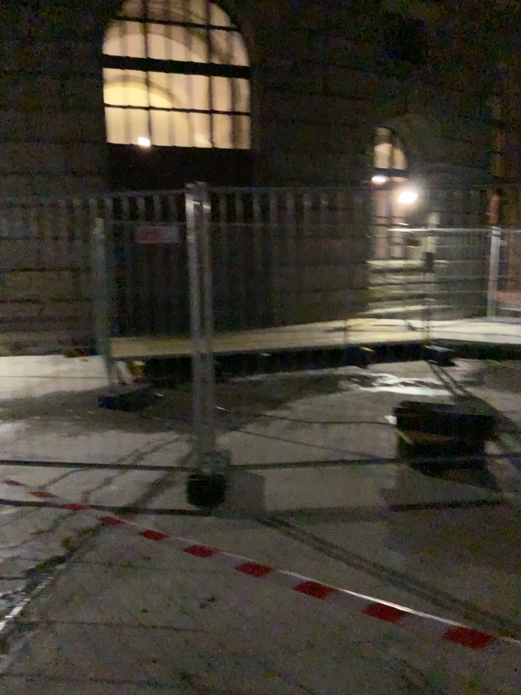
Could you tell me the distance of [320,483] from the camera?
3.77m

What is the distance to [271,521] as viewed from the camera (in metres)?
3.27

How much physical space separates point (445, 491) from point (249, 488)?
1.23 meters

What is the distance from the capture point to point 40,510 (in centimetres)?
347

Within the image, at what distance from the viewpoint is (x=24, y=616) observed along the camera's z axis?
7.92 ft

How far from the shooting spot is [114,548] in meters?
2.98

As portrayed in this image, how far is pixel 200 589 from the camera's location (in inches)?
101

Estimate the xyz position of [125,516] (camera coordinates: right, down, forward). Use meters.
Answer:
(-0.78, 1.02, 3.35)

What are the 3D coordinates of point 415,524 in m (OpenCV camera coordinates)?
(0.85, 1.01, 3.17)

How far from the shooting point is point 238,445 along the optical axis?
453cm

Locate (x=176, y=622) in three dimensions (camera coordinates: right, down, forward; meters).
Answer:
(-0.34, 1.15, 2.35)

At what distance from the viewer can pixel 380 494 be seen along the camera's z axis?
11.7 feet

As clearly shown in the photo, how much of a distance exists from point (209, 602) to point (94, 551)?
795 mm

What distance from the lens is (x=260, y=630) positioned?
2.27 metres
